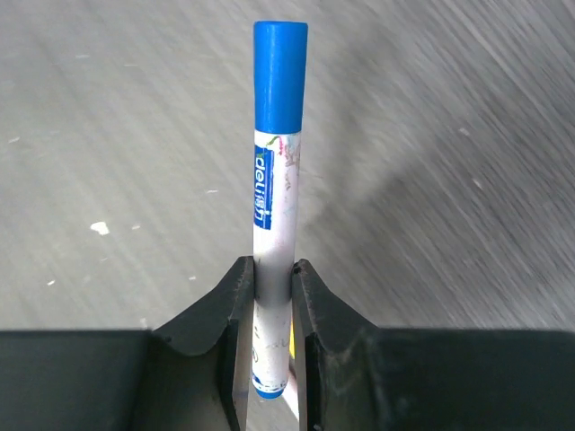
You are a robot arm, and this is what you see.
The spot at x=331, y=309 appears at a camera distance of 93 mm.
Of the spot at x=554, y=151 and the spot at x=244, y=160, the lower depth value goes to the spot at x=554, y=151.
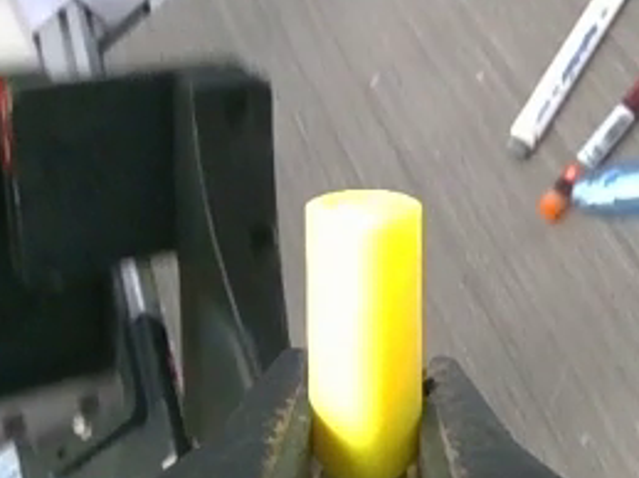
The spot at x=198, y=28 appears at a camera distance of 717 mm.
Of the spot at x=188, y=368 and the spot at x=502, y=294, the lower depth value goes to the spot at x=188, y=368.
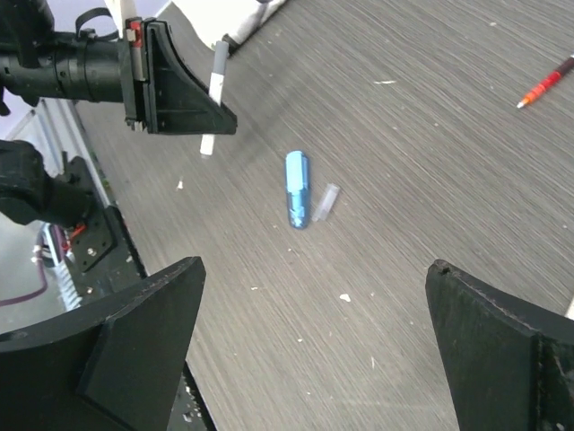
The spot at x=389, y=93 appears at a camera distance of 421 mm.
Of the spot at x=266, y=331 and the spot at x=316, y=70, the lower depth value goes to the spot at x=266, y=331.
